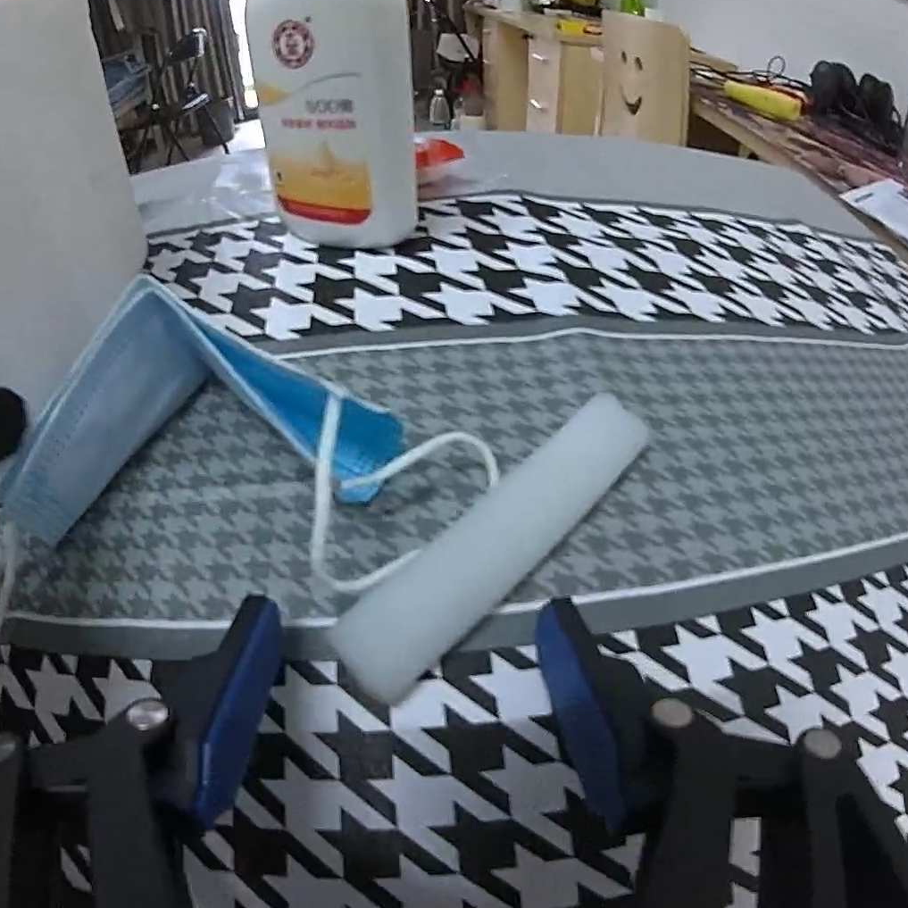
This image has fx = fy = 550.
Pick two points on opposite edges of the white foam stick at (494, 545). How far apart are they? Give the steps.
True span ≈ 2.2 cm
Opposite edges: (463, 514), (524, 576)
Span in the image = √((524 - 463)² + (576 - 514)²) = 87 px
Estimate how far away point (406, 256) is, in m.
0.236
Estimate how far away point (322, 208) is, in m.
0.228
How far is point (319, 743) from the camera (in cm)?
11.1
